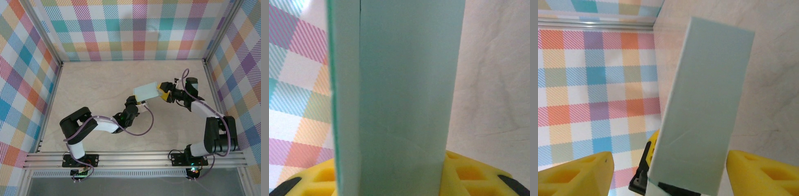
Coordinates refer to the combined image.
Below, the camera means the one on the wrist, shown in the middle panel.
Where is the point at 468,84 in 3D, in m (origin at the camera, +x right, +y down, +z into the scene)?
(0.092, -0.018, 0.205)

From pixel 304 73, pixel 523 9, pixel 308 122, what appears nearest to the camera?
pixel 523 9

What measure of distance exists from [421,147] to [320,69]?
1.568 feet

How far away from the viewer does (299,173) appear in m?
0.064

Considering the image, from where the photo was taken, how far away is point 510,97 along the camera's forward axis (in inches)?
6.15

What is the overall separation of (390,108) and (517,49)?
17.7cm

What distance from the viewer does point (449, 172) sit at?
0.216ft

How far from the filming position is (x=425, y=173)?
0.222 feet

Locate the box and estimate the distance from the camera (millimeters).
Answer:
(399, 93), 58 millimeters

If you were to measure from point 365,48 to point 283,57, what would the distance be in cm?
48.5

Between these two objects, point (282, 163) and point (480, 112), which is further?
point (282, 163)

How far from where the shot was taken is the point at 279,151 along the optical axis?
49.3 centimetres

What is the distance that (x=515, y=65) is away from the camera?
0.533 ft

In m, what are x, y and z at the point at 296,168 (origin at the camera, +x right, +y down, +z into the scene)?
(-0.337, 0.234, 0.528)

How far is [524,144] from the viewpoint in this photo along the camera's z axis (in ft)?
0.444

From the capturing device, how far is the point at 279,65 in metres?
0.429

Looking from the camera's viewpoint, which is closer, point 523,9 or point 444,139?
point 444,139

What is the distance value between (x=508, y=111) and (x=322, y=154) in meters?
0.565
